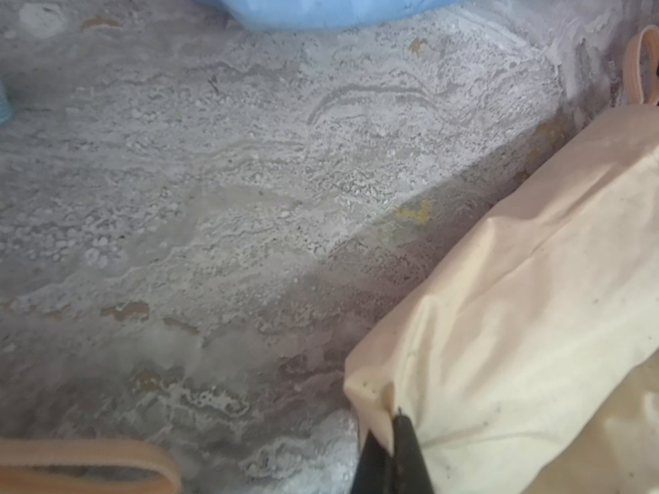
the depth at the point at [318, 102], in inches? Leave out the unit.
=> 5.2
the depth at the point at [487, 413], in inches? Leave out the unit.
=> 3.7
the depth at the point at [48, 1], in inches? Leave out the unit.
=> 4.7
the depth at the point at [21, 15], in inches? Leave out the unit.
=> 4.7
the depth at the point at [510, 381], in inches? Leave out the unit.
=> 3.7
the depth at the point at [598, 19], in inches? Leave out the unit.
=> 6.3
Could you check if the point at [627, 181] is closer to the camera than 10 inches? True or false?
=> true
